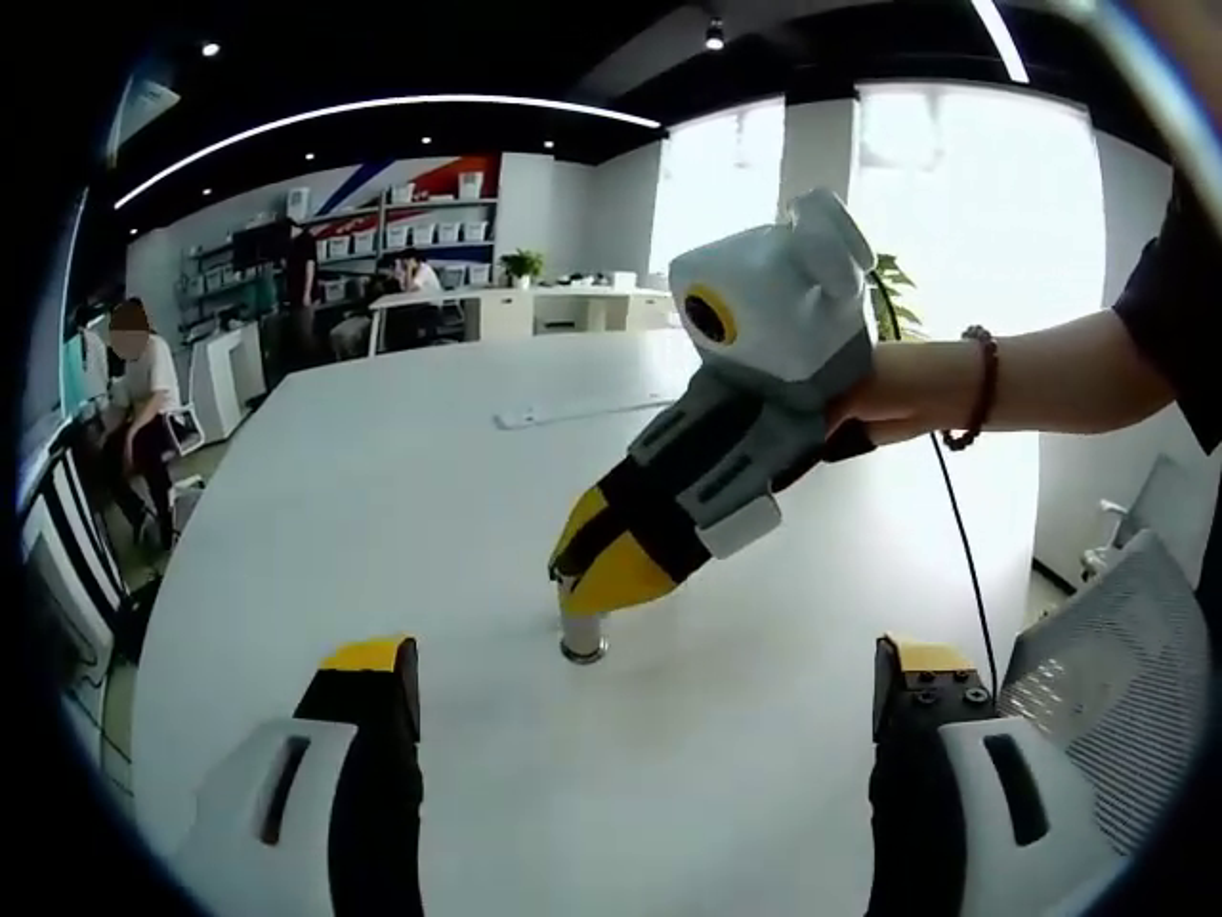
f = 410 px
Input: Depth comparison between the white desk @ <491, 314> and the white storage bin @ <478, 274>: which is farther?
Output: Looks like the white storage bin.
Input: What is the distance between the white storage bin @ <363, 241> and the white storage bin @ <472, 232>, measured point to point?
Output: I get 148.9 cm.
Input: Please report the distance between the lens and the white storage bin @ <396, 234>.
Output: About 382.3 cm from the camera.
